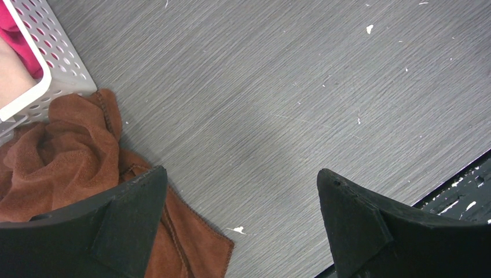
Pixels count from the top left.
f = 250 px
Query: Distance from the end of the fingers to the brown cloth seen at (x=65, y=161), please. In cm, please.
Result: 19.6 cm.
